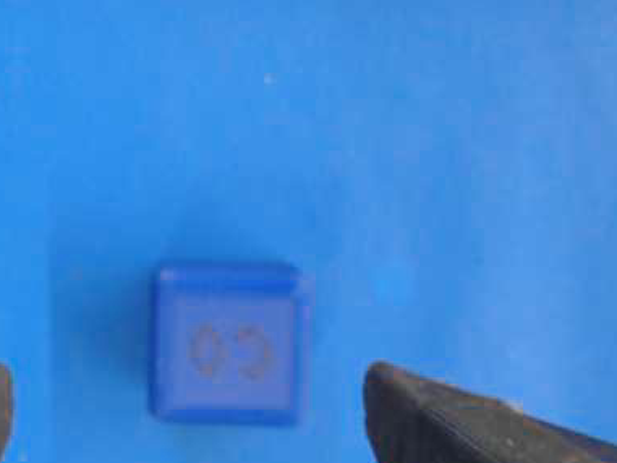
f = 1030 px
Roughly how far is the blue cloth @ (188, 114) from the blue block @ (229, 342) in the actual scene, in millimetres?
Best guess: 76 millimetres.
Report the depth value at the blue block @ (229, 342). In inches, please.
10.5 inches or so.
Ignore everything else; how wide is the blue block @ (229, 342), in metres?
It measures about 0.040 metres.
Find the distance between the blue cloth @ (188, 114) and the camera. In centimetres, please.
That's 30.1 centimetres.
